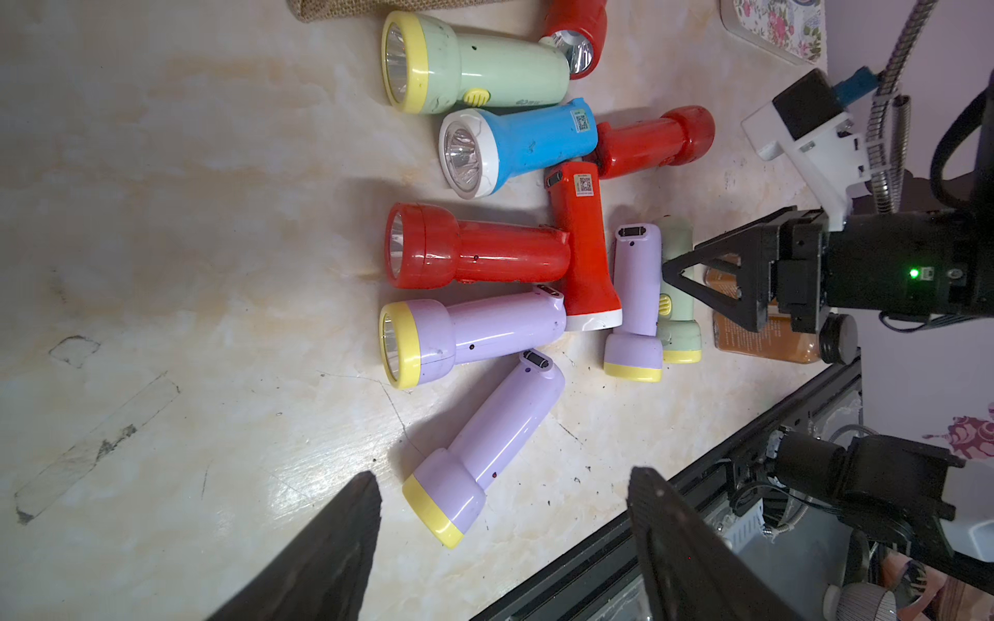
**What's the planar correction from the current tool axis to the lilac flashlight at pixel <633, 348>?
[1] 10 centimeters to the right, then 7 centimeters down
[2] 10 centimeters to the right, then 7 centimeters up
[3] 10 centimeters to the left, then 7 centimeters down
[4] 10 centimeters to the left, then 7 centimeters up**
1

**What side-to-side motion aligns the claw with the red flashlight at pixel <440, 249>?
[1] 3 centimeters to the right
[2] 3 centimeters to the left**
2

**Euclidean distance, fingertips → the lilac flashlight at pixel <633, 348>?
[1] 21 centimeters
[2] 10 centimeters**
1

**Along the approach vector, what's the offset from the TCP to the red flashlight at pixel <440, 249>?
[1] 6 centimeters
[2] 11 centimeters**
2

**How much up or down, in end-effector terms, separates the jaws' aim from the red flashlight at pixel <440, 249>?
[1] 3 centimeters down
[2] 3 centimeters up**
2

